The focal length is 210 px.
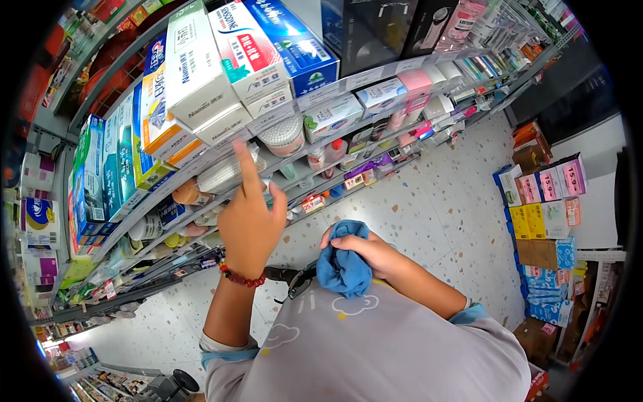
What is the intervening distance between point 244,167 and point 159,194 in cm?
12.5

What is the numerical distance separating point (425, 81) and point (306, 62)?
27.8cm

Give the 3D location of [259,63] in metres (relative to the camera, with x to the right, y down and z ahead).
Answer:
(-0.050, -0.115, 0.142)

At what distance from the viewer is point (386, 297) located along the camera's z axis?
0.916 ft

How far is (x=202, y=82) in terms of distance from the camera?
12.7 cm

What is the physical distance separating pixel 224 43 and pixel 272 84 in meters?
0.08

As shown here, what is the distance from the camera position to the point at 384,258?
0.988ft

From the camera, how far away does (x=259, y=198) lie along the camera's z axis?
0.855 ft

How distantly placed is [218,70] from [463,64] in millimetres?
683

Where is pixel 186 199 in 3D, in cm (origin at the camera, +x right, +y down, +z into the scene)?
(-21.7, 0.0, 29.0)

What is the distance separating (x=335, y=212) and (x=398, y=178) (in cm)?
52.3

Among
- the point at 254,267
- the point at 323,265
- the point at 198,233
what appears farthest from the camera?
the point at 198,233

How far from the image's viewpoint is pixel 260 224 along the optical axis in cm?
27.4

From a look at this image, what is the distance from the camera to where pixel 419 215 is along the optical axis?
137.3cm

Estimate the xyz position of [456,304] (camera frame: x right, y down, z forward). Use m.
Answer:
(0.263, 0.200, 0.290)

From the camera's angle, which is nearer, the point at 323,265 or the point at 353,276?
the point at 353,276

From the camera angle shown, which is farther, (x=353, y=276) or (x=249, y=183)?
(x=353, y=276)

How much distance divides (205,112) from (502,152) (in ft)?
7.45

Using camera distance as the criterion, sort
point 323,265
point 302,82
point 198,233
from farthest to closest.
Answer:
point 198,233, point 323,265, point 302,82

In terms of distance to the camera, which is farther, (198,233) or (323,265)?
(198,233)

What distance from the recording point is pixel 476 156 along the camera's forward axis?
1.36m

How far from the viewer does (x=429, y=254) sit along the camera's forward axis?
1320mm

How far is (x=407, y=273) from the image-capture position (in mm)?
300
